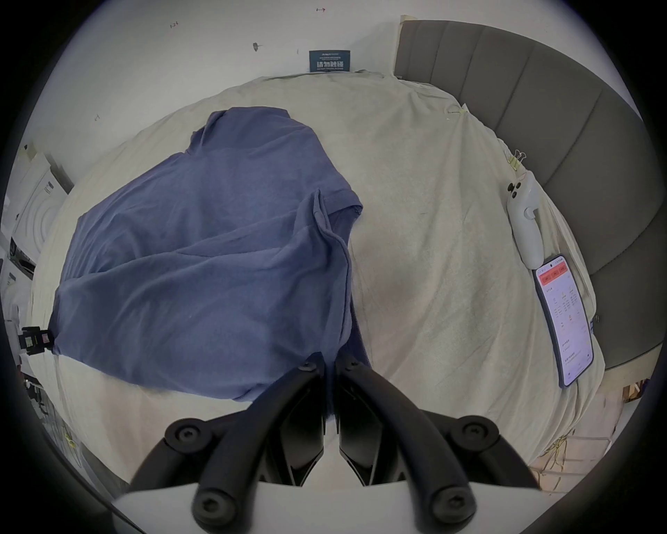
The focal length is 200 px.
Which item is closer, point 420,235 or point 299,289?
point 299,289

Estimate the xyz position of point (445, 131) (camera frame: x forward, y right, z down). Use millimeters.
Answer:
(250, 190, -232)

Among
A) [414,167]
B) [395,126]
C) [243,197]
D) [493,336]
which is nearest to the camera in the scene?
[493,336]

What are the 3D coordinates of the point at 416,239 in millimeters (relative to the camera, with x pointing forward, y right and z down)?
(170, 76, -25)

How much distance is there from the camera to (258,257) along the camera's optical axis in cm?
14.8

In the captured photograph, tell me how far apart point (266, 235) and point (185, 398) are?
0.163 metres

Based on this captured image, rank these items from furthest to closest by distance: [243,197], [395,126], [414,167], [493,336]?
[395,126]
[414,167]
[243,197]
[493,336]

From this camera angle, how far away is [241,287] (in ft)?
0.479

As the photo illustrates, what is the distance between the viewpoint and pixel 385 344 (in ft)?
0.448

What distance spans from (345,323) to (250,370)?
77 millimetres

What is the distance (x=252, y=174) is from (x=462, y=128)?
0.364m

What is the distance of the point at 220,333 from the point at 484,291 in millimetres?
231

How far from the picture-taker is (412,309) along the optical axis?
5.75 inches

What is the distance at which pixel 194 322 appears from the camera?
0.136 metres

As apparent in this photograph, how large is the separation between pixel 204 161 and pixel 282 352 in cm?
26.1

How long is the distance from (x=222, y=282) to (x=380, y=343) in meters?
0.133

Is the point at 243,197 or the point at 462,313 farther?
the point at 243,197

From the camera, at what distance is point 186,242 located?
162mm

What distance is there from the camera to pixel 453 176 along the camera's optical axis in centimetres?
19.9

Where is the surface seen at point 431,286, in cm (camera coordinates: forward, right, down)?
(15.2, 8.2, 1.6)

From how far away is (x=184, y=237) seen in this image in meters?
0.163

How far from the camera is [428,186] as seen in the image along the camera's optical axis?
0.638ft
